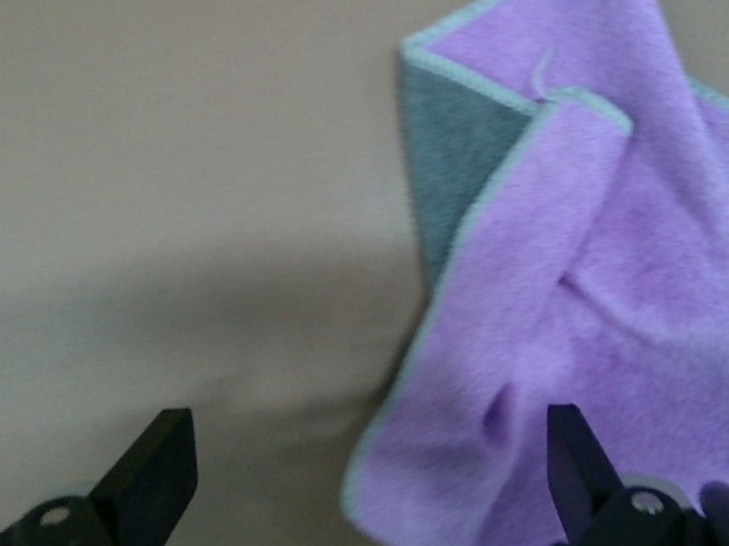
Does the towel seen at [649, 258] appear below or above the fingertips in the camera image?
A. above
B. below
A. above
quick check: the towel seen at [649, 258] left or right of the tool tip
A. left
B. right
B. right
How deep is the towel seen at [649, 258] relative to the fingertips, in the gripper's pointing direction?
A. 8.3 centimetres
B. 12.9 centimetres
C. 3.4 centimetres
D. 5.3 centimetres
C. 3.4 centimetres
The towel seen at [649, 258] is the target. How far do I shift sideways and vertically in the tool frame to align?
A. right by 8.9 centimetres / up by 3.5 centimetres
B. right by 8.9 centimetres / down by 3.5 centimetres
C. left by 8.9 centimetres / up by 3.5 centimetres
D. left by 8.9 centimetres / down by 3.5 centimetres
A. right by 8.9 centimetres / up by 3.5 centimetres
